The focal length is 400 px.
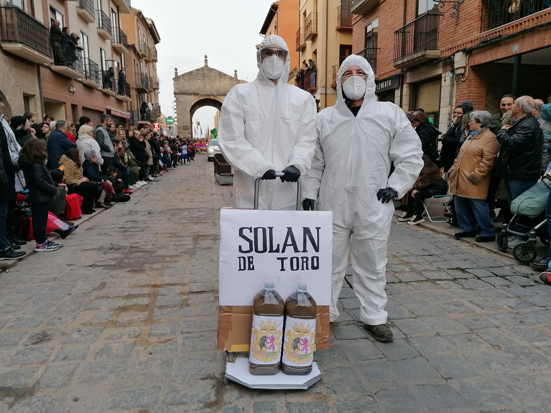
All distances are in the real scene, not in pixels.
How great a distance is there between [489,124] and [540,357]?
14.5 feet

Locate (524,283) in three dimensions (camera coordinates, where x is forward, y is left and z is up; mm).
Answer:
(4262, -2625, -809)

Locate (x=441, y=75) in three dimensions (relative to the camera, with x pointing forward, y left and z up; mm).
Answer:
(12148, -4998, 3954)

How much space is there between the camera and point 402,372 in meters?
2.65

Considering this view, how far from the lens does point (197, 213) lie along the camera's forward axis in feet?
28.2

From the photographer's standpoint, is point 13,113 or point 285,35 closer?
point 13,113

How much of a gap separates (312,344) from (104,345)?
1578mm

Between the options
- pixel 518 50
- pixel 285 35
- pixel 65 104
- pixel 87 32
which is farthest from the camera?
pixel 285 35

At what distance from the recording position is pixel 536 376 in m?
2.61

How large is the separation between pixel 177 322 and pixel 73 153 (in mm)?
5713

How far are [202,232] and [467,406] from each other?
5085 millimetres

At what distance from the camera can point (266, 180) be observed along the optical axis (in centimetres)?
295

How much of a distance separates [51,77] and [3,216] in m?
12.8

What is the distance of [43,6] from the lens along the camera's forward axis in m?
14.6

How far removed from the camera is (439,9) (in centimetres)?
1190

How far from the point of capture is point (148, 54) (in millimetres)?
40219

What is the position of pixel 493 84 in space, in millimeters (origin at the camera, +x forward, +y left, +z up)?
(11047, -5945, 3332)

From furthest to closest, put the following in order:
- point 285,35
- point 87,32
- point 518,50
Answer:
point 285,35
point 87,32
point 518,50

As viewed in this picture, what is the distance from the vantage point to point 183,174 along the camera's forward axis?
64.1 feet

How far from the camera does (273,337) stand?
2439 millimetres

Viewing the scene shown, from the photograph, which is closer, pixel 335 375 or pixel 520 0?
pixel 335 375

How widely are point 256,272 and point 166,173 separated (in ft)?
59.6

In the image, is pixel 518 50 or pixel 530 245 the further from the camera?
pixel 518 50
